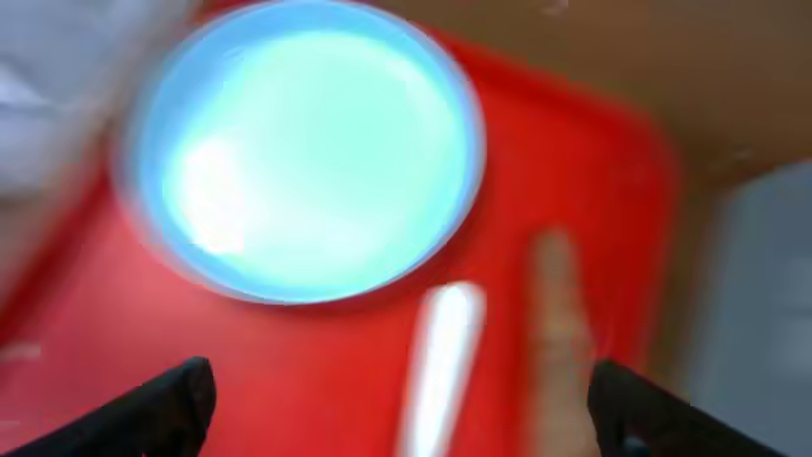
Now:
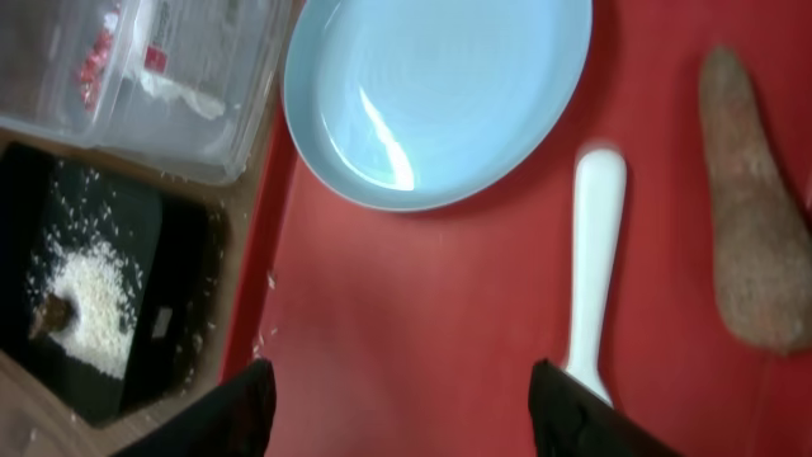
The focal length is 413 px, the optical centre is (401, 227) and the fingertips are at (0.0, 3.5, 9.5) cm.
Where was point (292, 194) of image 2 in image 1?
[92, 246]
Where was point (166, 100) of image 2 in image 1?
out of view
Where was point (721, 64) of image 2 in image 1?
[553, 245]
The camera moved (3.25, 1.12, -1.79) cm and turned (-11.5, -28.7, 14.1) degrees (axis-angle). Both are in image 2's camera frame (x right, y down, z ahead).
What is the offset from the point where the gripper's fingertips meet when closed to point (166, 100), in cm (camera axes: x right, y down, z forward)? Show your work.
In image 1: out of view, so can't triangulate
Estimated depth ≈ 25.1 cm
Right of the camera = (x − centre x) × depth ÷ focal length = (166 − 401) × 25.1 ÷ 413 = -14.3 cm
Down from the camera = (y − centre y) × depth ÷ focal length = (100 − 227) × 25.1 ÷ 413 = -7.7 cm
From the fingertips = (right, down, depth) − fingertips = (-14.3, -7.7, 25.1) − (0.0, 3.5, 9.5) = (-14.3, -11.2, 15.6) cm
Between the fingers? no
